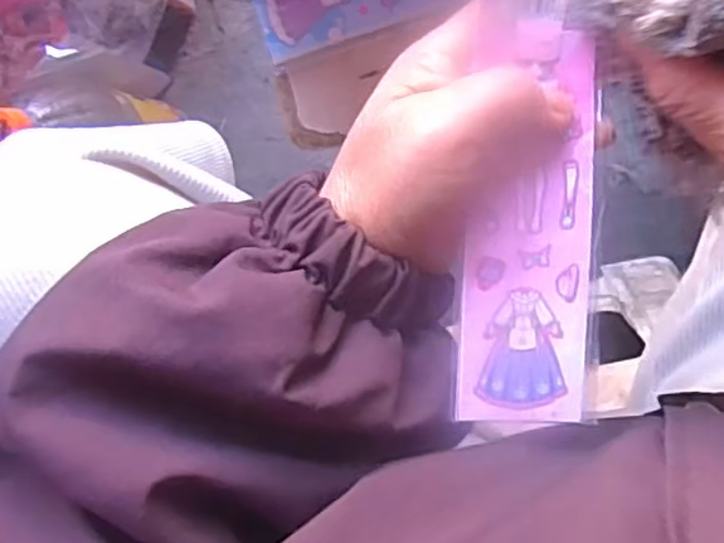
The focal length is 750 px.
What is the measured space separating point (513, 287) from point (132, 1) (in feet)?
1.278

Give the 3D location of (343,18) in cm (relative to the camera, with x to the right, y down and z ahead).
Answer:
(-0.9, -11.9, 34.5)

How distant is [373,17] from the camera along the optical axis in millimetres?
346

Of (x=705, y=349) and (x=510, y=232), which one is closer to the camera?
(x=510, y=232)

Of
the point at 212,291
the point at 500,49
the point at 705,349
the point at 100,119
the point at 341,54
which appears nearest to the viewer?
the point at 212,291

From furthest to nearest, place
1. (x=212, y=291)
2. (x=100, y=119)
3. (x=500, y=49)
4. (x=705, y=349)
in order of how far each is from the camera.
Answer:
(x=100, y=119) → (x=705, y=349) → (x=500, y=49) → (x=212, y=291)

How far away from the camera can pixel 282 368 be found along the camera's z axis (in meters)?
0.228

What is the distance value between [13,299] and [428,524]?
0.605 feet

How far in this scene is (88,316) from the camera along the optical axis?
236 millimetres

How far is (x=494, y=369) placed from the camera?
265 millimetres

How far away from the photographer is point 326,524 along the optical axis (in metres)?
0.233

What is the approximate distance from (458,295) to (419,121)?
0.210ft

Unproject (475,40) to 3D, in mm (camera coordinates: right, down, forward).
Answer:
(38, -79, 253)

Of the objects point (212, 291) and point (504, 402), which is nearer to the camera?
point (212, 291)

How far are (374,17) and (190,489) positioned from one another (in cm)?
22.6

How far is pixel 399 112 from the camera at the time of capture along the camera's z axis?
0.238 meters

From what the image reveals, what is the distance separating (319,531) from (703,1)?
0.634ft

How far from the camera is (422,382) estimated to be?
0.260 meters

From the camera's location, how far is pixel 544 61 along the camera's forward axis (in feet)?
0.846

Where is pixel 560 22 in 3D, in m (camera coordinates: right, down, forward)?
(0.068, -0.085, 0.255)

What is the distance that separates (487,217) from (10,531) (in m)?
0.198

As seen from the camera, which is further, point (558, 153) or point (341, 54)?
point (341, 54)

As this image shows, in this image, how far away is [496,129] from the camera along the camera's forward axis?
0.772 feet
